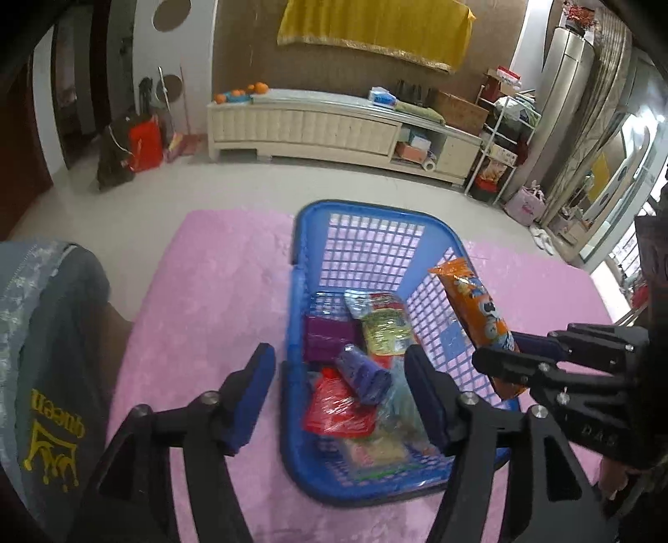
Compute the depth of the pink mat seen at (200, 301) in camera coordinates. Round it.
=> I'd say 29 cm.
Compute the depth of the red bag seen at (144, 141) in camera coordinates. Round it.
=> I'd say 106 cm.
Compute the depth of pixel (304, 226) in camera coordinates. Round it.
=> I'd say 23 cm.
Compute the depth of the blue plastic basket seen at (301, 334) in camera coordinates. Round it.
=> I'd say 16 cm.
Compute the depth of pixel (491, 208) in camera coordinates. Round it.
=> I'd say 156 cm.
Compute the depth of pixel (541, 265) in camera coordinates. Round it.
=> I'd say 50 cm.
